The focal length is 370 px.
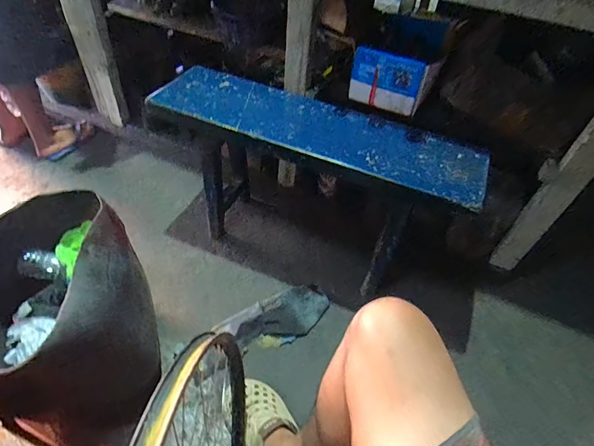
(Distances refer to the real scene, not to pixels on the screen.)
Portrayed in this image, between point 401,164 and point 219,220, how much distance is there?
0.59m

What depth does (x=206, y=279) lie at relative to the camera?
3.707 ft

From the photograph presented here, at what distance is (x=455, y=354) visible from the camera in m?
1.00

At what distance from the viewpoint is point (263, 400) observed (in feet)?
2.79

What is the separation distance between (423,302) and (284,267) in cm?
46.9

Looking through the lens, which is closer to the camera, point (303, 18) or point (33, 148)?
point (303, 18)

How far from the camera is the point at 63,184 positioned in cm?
132.0

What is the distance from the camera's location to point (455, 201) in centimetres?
77.3

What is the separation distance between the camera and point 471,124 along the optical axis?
3.149 feet

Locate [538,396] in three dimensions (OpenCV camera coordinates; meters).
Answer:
(0.622, 0.445, 0.945)

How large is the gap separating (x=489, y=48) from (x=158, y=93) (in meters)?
0.80

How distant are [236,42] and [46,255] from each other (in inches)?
33.14

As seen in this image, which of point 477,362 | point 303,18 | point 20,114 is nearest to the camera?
point 303,18

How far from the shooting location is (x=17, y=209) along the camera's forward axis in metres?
0.77

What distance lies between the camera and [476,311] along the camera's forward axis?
3.691 ft

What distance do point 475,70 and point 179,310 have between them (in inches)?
39.55

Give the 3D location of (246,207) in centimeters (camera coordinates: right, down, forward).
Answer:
(-18.1, -5.7, 130.7)

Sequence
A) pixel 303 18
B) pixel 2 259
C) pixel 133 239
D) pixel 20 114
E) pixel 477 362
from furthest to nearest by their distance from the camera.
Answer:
pixel 20 114, pixel 133 239, pixel 477 362, pixel 303 18, pixel 2 259

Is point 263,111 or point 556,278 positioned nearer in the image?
point 263,111

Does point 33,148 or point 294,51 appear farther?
point 33,148

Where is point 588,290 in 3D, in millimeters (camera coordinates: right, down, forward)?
(955, 220, 1198)

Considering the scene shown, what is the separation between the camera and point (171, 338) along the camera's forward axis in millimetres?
1013

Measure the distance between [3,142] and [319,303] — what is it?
1.37 metres
